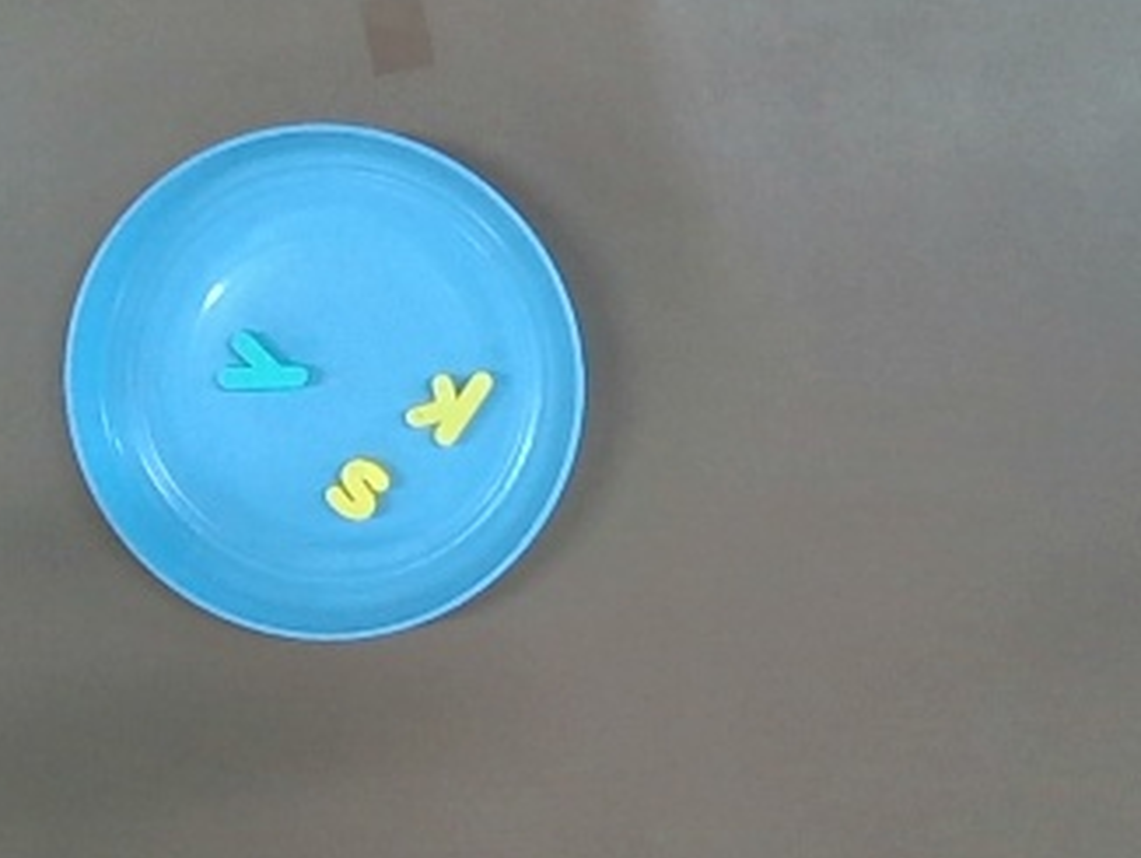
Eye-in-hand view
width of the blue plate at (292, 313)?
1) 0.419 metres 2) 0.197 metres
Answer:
2)
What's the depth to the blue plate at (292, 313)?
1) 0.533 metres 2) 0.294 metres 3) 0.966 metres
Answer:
1)
